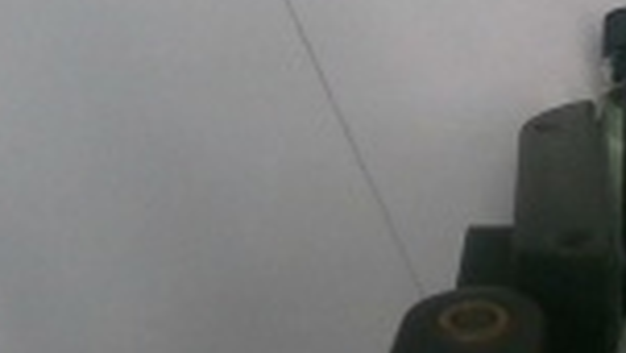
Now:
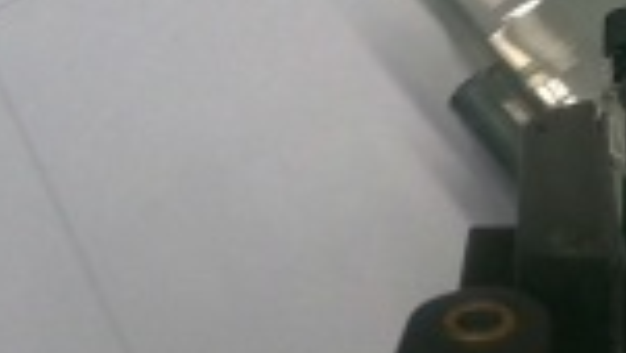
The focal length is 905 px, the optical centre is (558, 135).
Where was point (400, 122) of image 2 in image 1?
out of view
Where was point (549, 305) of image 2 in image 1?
on the gripper
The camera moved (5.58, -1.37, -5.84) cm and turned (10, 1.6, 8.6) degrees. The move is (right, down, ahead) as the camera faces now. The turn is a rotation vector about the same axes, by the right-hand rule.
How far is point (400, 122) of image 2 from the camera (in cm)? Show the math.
In image 1: out of view, so can't triangulate
Estimated depth ≈ 18.8 cm
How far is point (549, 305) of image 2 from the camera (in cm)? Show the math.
In image 1: it moves with the camera, so can't triangulate
Estimated depth ≈ 7.6 cm
